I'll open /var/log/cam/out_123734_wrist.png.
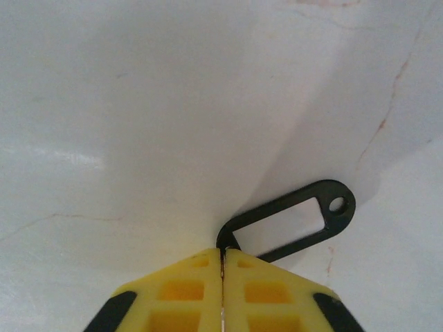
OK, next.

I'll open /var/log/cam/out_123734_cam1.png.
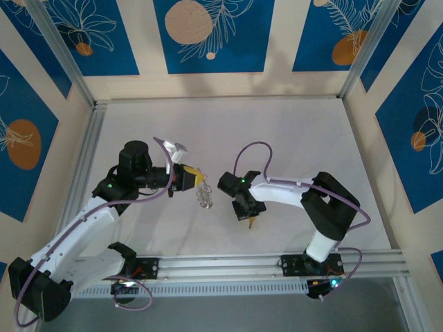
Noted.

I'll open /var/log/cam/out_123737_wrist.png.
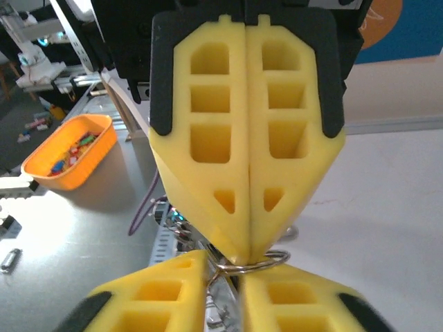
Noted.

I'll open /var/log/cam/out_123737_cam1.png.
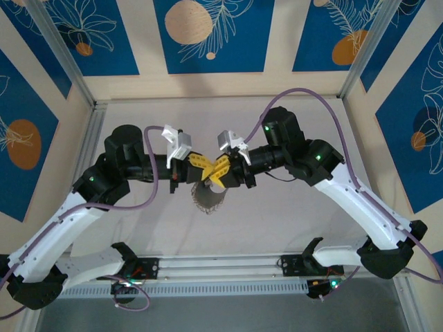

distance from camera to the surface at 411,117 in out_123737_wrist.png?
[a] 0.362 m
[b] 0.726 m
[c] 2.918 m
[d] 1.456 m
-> b
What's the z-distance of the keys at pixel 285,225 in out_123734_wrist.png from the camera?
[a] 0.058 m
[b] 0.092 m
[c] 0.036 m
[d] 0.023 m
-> b
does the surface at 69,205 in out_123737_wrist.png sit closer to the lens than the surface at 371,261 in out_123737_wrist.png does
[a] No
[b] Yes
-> a
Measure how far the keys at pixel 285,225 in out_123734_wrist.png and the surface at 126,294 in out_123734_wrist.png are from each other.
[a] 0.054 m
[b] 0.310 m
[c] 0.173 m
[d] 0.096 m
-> a
